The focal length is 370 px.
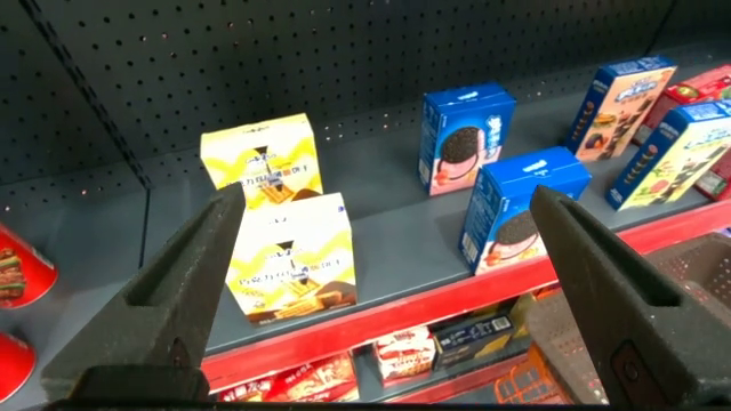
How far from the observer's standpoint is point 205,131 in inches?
22.51

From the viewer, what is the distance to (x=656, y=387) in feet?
0.24

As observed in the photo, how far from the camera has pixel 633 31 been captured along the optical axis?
69.5 centimetres

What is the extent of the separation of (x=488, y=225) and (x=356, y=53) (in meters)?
0.33

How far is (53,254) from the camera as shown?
503 mm

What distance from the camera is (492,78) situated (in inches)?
26.37

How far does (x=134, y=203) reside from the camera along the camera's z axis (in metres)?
0.57

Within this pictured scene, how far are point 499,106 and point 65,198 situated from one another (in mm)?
628

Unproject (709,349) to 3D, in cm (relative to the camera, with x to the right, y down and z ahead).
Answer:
(6.4, 2.7, 6.8)

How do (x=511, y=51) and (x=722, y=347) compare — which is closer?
(x=722, y=347)

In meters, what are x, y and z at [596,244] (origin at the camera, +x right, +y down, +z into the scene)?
(0.062, 0.010, 0.097)

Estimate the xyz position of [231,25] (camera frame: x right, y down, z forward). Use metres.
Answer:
(-0.168, -0.234, 0.485)

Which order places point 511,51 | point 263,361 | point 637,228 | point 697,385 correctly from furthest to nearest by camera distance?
point 511,51 > point 637,228 > point 263,361 > point 697,385

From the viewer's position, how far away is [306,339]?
41.8 cm

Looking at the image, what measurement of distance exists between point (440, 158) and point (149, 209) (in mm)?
435

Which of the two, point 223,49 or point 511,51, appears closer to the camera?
point 223,49

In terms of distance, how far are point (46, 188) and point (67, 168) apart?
43 millimetres

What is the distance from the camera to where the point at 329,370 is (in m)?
0.70

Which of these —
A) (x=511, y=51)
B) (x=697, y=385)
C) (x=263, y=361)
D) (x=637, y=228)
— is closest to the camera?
(x=697, y=385)

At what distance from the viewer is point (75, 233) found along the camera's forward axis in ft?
1.73

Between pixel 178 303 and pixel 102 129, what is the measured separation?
558mm

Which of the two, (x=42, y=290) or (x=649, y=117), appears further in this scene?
(x=649, y=117)

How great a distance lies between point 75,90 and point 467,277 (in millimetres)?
553
